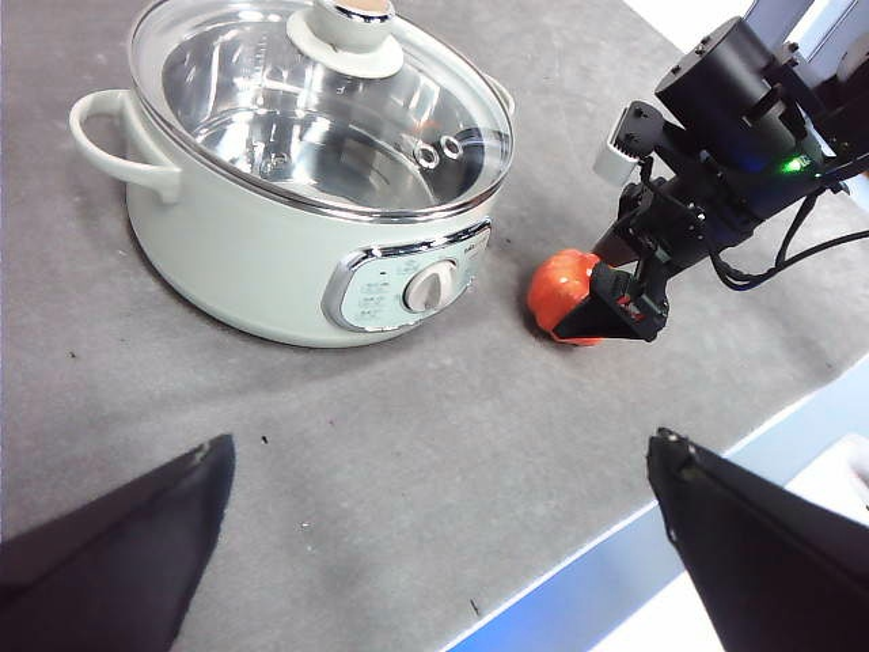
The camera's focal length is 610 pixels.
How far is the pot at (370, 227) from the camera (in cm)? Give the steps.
True size ≈ 24.9 cm
Opposite edges: (133, 35), (469, 285)
Size in pixels = √((469 - 133)² + (285 - 35)²) = 419 px
Depth = focal length · true size / size in pixels = 610 · 24.9 / 419 = 36.3 cm
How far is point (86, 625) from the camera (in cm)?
8.5
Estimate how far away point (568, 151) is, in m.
0.71
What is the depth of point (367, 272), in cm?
35.5
